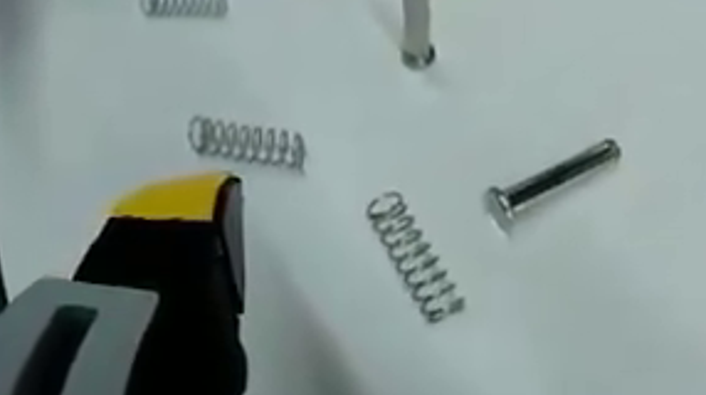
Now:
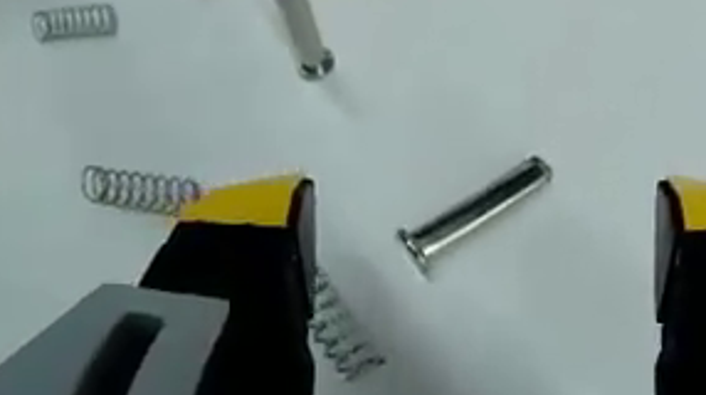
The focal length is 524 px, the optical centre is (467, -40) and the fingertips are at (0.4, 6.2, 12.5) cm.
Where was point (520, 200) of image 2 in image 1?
[593, 174]
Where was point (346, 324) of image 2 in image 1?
[435, 269]
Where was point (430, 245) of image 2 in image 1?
[516, 205]
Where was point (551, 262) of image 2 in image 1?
[618, 231]
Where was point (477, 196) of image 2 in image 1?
[558, 168]
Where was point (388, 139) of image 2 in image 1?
[481, 118]
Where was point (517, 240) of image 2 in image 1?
[588, 209]
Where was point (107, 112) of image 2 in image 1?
[214, 77]
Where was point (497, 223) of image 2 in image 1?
[572, 192]
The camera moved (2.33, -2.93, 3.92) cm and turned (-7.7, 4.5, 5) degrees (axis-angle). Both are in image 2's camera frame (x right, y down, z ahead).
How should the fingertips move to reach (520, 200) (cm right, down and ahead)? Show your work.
In image 1: (593, 174)
Lens distortion: noticeable, but triangulation still works here
With the camera's turn undone = (593, 174) rotated by (7.7, -4.5, -5) degrees = (560, 84)
Parallax in y = 84 - 200 = -116 px
Pixels from centre = 84 - (-40) = 124 px
Depth = (focal length * move down - pixels from centre * move ahead) / parallax = (524 * (-2.93) - 124 * 3.92) / (-116) = (-1535.32 - 486.08) / (-116) = -2021.4 / (-116) = 17.4 cm
Right of the camera ≈ 1.9 cm
Down from the camera ≈ 8.7 cm
From the fingertips = (right, down, depth) - fingertips = (1.9, 8.7, 17.4) - (0.4, 6.2, 12.5) = (1.5, 2.5, 4.9) cm
Between the fingers? no
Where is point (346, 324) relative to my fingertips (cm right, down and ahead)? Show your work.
In image 1: (435, 269)
Lens distortion: too large to triangulate
Depth ≈ 14.0 cm
Right of the camera ≈ -4.0 cm
Down from the camera ≈ 12.1 cm
From the fingertips = (right, down, depth) - fingertips = (-4.0, 12.1, 14.0) - (0.4, 6.2, 12.5) = (-4.4, 5.9, 1.5) cm
Between the fingers? no
